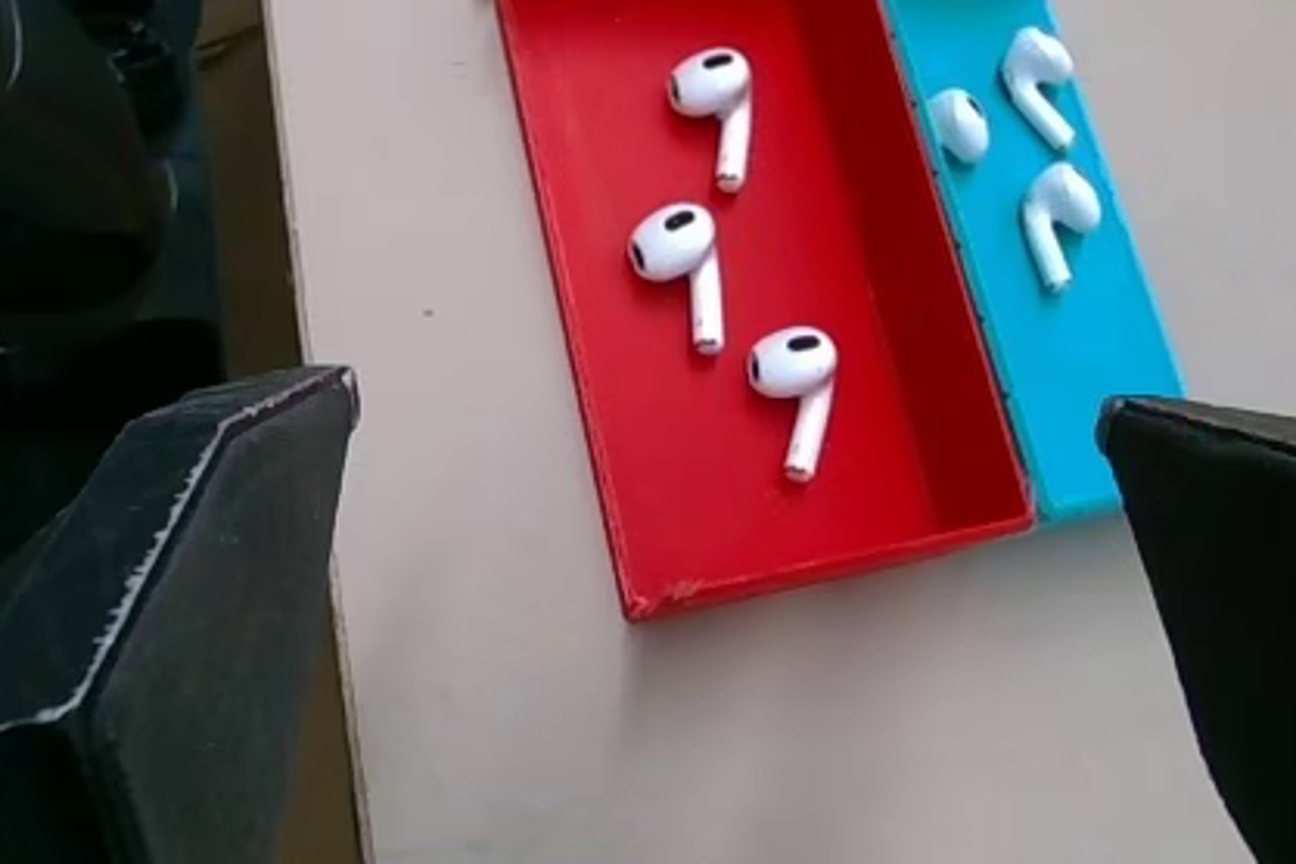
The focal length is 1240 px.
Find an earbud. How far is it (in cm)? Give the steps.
Pixel: (794, 362)
Endpoints: (794, 327), (794, 480)
Apparent size = 480 − 327 = 153 px
Actual size ≈ 3.1 cm
Depth = focal length × actual size / apparent size = 1240 × 3.1 / 153 = 25.1 cm
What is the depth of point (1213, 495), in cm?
8.5
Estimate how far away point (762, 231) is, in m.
0.265
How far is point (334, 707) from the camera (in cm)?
20.9
